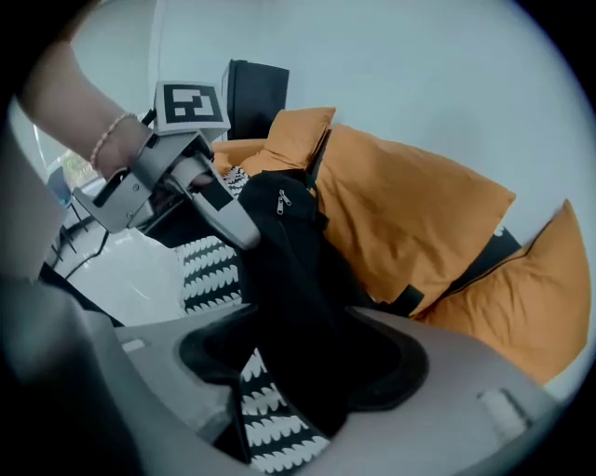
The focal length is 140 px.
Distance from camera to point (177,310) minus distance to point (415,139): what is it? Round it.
About -7cm

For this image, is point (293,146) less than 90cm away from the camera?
Yes

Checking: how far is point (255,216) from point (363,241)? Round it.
About 23cm

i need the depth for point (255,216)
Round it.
About 23cm

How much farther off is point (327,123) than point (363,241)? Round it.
About 18cm

